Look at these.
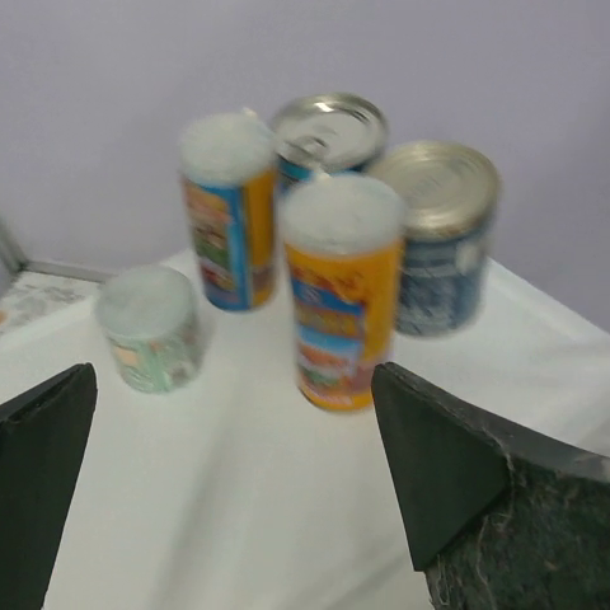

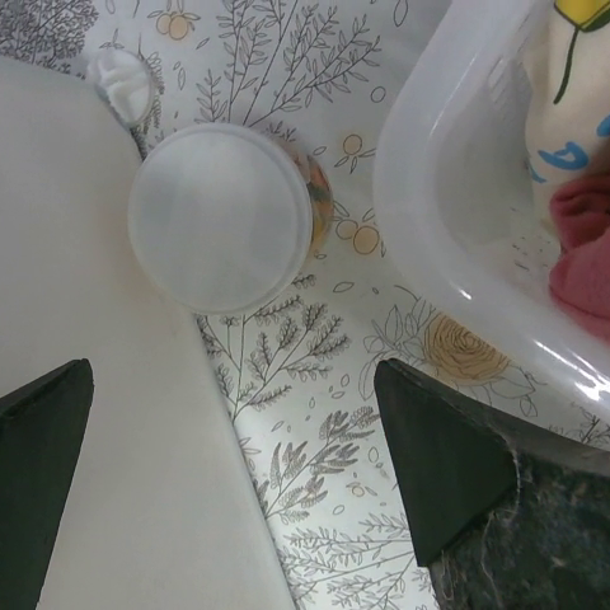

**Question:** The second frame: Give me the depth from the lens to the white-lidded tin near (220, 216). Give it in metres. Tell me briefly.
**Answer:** The depth is 0.17 m.

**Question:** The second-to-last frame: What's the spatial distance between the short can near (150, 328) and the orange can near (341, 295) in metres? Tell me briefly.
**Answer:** Straight line: 0.12 m.

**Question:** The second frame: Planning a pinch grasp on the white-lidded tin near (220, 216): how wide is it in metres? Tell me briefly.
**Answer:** Roughly 0.07 m.

